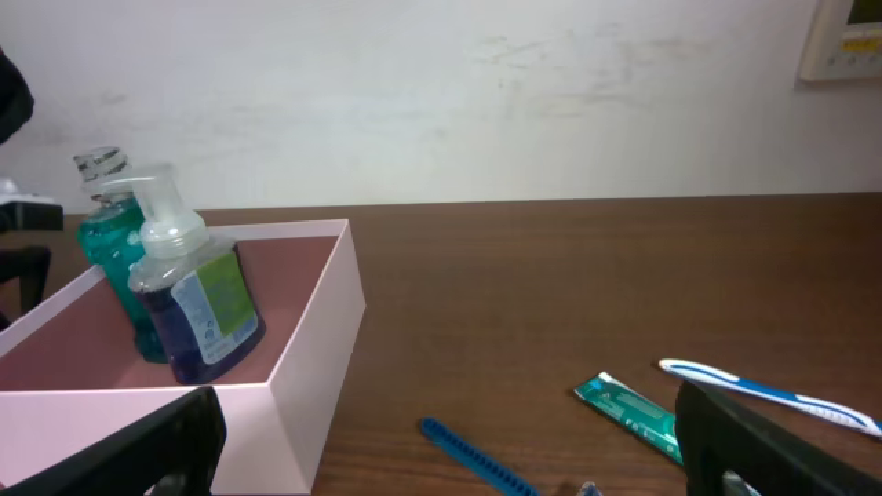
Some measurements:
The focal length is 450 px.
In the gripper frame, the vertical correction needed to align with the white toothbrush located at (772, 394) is 138 mm down.
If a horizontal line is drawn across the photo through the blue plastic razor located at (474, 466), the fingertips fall above it.
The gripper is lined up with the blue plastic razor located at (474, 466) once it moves 22 mm right and 158 mm down.
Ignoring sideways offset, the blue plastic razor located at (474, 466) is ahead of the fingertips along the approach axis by 115 mm.
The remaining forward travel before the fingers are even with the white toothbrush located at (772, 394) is 154 mm.
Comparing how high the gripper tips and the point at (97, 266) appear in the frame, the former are lower.
